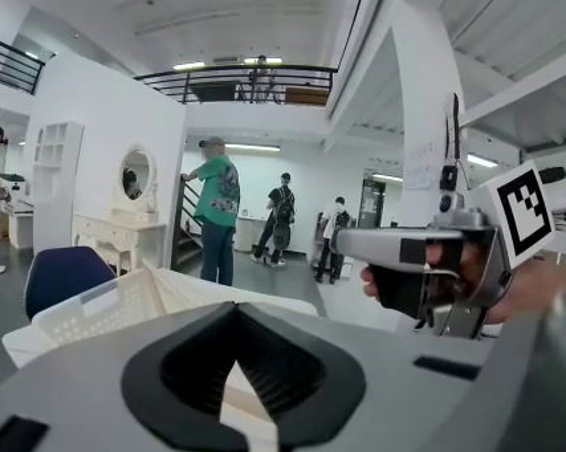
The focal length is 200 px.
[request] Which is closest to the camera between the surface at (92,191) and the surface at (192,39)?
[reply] The surface at (92,191)
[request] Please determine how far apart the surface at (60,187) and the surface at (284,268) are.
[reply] 374 cm
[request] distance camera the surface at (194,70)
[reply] 306 cm
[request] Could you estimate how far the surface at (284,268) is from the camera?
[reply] 366 cm
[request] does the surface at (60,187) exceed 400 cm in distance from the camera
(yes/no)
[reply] No
